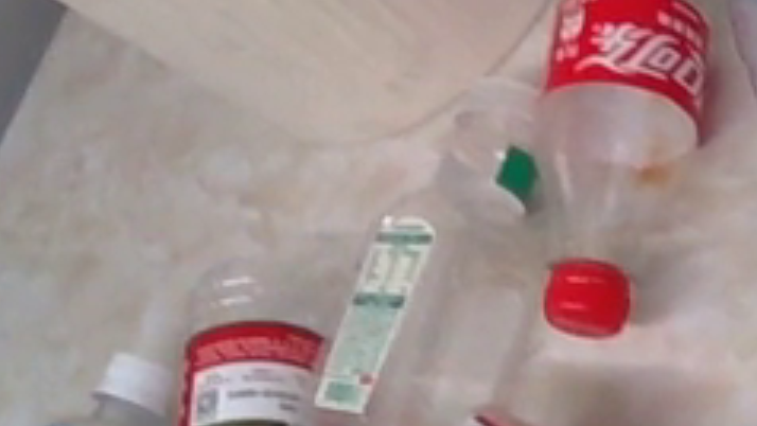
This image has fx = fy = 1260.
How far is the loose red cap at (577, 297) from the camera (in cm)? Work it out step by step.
Actual size ≈ 3.0 cm
Edge pixels: (546, 293), (631, 305)
Size in pixels = √((631 − 546)² + (305 − 293)²) = 86 px
Depth = focal length × actual size ÷ size in pixels = 1260 × 3.0 ÷ 86 = 44.0 cm
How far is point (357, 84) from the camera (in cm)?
56.1
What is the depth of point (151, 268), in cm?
65.9
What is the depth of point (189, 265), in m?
0.64
